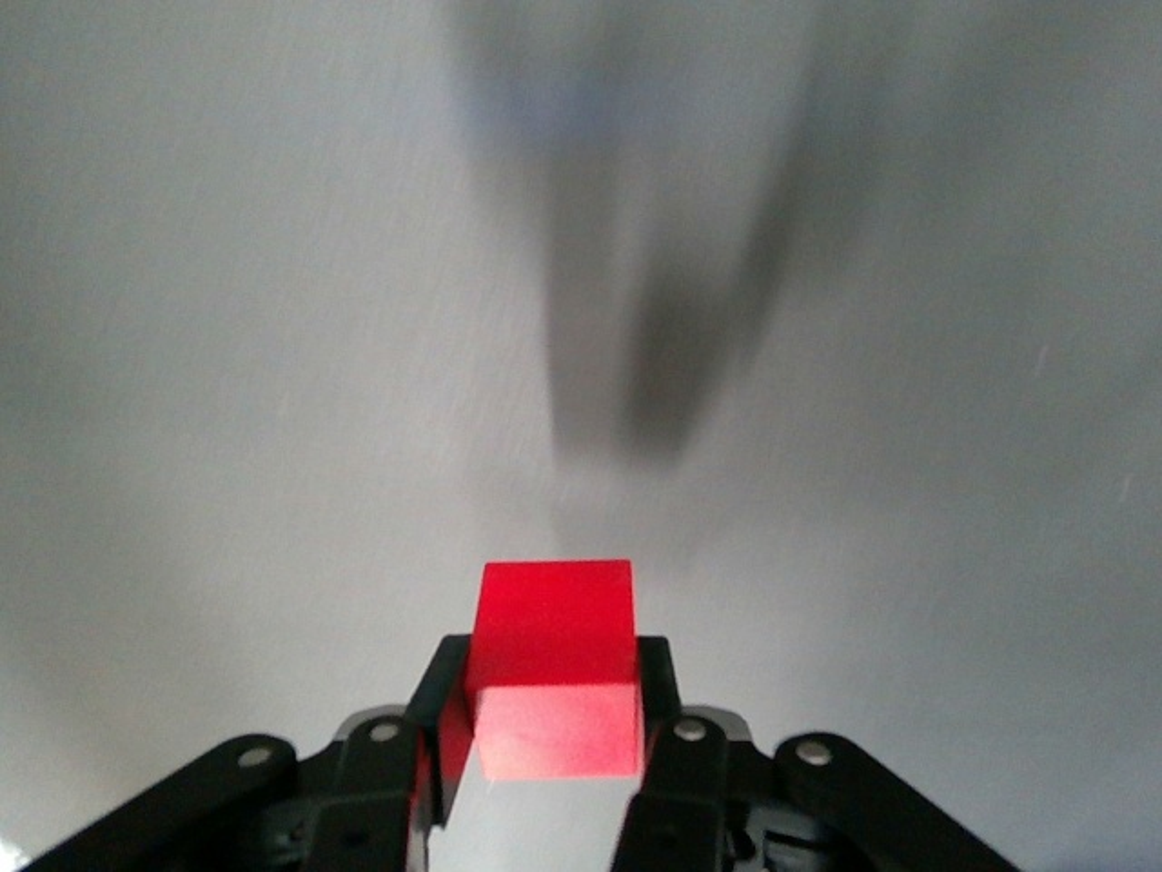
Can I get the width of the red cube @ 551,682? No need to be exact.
3 cm

